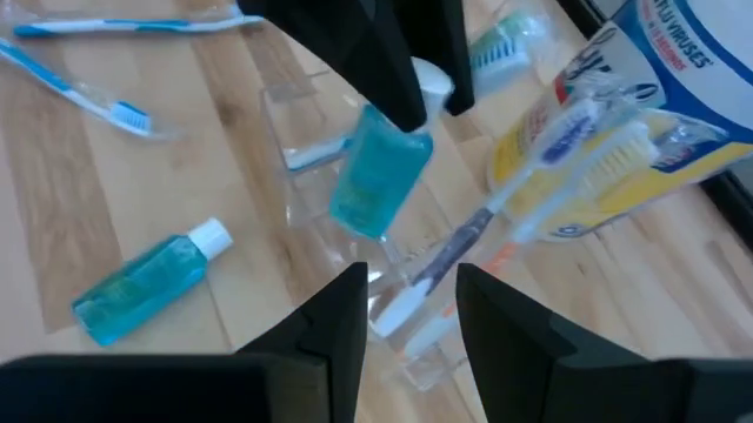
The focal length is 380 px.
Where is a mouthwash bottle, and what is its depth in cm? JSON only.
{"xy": [155, 277], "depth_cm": 22.4}
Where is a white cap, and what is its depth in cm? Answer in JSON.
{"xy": [210, 236], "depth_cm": 24.0}
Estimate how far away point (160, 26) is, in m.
0.304
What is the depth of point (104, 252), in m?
0.240
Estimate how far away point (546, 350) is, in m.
0.060
